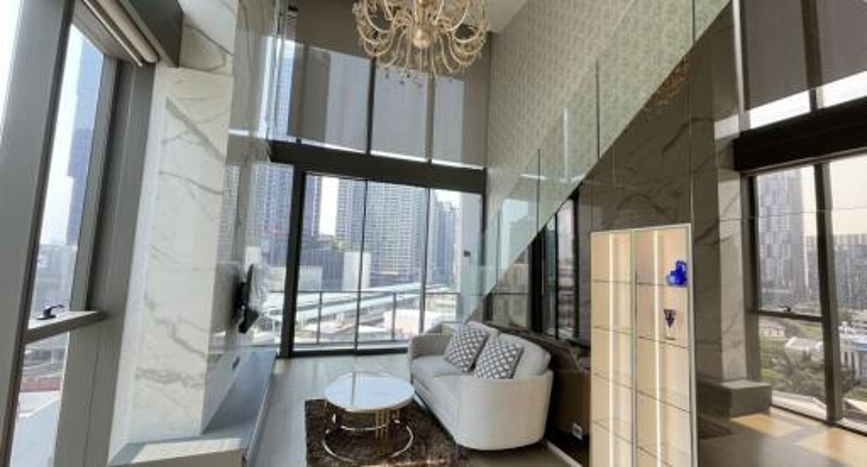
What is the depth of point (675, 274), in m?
2.466
